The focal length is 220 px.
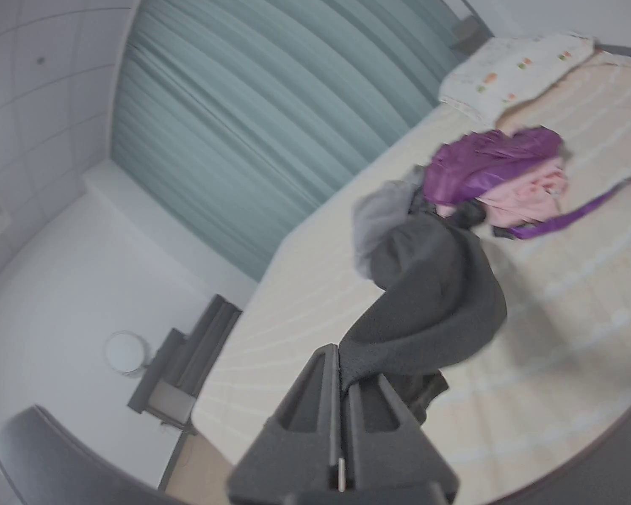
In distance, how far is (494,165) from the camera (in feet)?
0.907

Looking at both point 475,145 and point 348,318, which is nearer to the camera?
point 475,145

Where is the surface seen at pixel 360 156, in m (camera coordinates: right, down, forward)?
(0.324, -0.703, 1.498)

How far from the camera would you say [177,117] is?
1.620 metres

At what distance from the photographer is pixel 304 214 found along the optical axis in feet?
6.592

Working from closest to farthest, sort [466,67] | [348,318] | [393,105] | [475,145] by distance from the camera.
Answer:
[475,145], [348,318], [466,67], [393,105]

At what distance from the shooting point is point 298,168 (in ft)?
5.573

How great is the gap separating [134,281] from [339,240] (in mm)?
2829

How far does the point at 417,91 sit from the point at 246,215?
6.184 ft

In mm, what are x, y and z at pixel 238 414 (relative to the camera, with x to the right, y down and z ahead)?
(-252, 520, 603)

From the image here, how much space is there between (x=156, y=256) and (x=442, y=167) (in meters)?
3.169

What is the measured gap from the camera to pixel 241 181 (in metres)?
1.941

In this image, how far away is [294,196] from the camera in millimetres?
1897

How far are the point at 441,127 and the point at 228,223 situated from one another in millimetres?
2244

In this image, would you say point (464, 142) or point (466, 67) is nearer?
point (464, 142)

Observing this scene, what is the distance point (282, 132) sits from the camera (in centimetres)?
152.0

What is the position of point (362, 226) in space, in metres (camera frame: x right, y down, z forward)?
(0.113, -0.061, 0.519)

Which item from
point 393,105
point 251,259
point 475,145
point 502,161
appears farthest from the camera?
point 251,259

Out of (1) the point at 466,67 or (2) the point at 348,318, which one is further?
(1) the point at 466,67

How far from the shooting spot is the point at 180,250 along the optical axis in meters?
2.544

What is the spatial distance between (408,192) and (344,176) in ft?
4.080

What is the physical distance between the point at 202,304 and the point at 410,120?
3092mm

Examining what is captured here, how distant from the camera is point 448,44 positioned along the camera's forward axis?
33.38 inches
